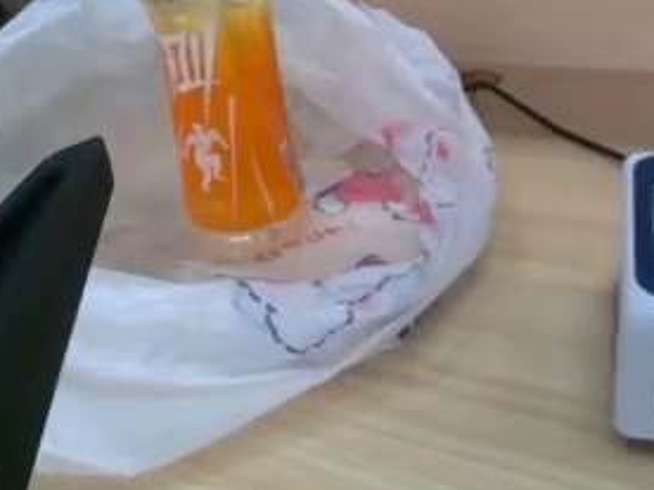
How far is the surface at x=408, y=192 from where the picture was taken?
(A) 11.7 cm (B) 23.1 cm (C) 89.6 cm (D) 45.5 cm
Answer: D
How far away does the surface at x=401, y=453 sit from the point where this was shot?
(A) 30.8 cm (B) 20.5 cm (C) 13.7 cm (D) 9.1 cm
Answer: A
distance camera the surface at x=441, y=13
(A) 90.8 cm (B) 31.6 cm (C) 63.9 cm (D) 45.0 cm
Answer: C
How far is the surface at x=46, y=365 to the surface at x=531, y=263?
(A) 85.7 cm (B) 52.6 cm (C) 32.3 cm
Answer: C
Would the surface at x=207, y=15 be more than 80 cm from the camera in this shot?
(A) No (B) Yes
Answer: A
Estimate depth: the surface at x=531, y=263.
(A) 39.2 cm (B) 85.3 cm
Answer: A
